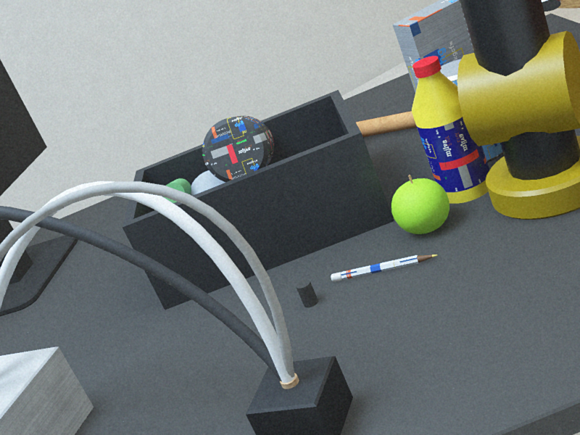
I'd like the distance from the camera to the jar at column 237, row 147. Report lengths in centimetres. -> Approximately 104.6 cm.
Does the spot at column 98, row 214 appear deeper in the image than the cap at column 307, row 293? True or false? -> True.
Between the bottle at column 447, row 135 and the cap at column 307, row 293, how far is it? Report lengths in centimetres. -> Straight line: 24.3 cm.
